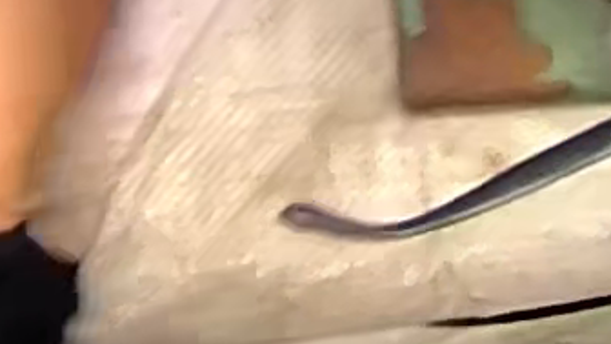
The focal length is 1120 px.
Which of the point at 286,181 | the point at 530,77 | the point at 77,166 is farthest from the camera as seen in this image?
the point at 77,166

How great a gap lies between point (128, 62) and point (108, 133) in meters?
0.032

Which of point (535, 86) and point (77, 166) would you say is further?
point (77, 166)

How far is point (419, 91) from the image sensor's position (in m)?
0.415

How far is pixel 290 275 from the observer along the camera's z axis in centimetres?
44.2

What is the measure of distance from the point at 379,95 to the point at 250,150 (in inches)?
2.19

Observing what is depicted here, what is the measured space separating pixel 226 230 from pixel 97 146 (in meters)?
0.090

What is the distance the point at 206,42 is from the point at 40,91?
0.213 ft

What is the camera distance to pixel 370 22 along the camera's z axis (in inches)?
17.58

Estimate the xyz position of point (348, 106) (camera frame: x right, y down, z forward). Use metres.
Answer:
(0.017, -0.026, 0.448)

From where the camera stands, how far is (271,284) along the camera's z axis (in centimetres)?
44.4

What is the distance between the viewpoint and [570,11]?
0.391 metres

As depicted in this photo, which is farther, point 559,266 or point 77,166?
point 77,166

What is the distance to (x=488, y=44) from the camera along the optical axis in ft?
1.332

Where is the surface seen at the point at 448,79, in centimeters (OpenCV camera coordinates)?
(5.3, -3.5, 41.2)

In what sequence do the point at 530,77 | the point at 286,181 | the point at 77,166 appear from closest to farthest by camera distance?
1. the point at 530,77
2. the point at 286,181
3. the point at 77,166

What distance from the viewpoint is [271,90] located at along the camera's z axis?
44.5cm

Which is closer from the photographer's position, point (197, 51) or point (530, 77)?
point (530, 77)

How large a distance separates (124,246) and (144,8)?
10.3cm

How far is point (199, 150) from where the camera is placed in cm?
44.7

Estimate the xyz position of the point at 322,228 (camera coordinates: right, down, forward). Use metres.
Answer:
(0.007, 0.022, 0.443)

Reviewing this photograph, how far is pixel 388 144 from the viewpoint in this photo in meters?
0.450
